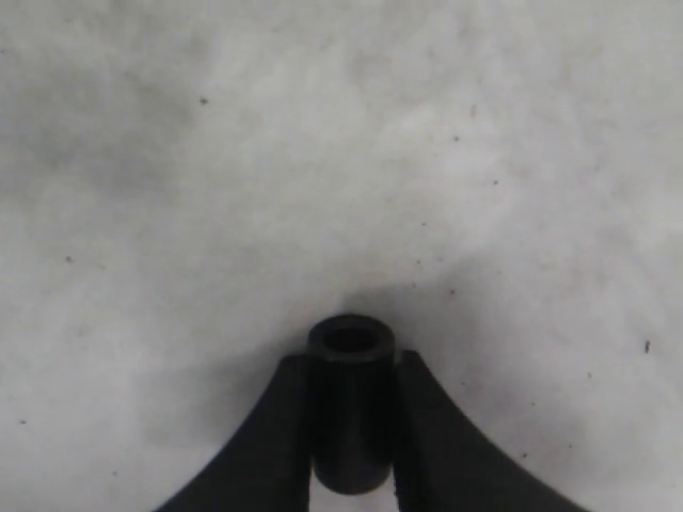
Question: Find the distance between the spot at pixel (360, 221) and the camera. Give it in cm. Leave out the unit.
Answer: 10.9

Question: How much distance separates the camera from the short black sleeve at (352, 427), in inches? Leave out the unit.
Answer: 4.1

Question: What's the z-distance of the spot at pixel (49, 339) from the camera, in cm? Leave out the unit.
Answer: 11.3

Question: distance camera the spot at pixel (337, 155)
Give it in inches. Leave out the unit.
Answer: 4.1

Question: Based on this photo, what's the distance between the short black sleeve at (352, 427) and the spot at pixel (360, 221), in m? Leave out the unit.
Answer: 0.041

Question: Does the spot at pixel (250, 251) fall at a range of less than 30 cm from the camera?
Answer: Yep

